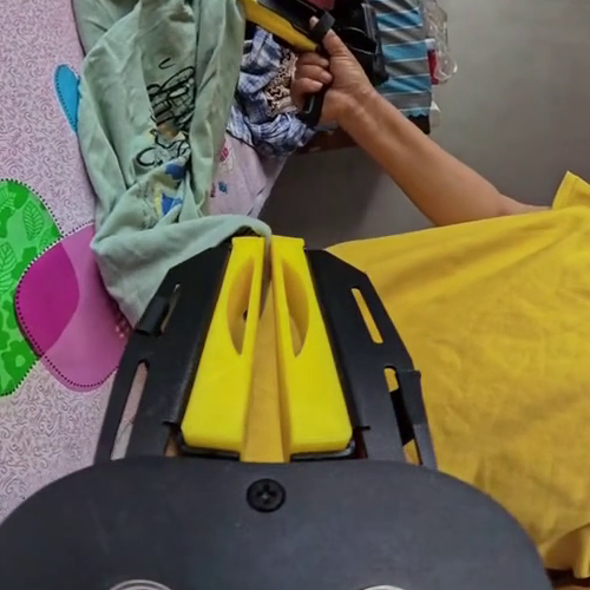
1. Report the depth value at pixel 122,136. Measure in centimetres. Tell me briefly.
The range from the camera to pixel 122,136 is 35.4 cm.
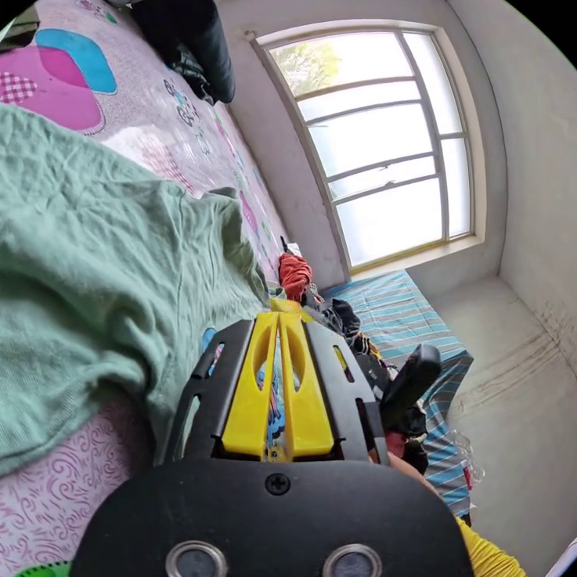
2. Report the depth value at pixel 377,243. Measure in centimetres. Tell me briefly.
The range from the camera to pixel 377,243 is 278.2 cm.
